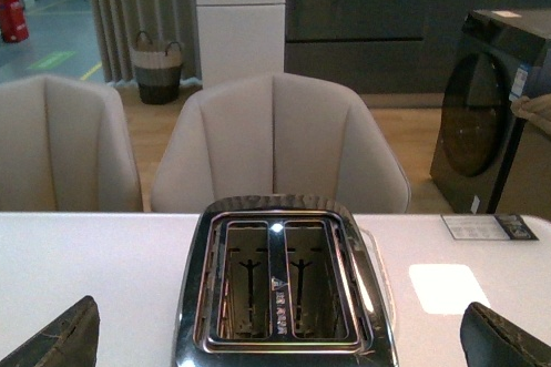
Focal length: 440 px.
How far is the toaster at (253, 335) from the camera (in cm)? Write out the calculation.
Actual size ≈ 15.0 cm
Endpoints: (174, 335), (391, 335)
Size in the image = 391 - 174 = 217 px
Distance from the camera = focal length · actual size / size in the image = 440 · 15.0 / 217 = 30.4 cm
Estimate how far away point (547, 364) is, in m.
0.077
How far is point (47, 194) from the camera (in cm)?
100.0
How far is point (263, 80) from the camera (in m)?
0.885
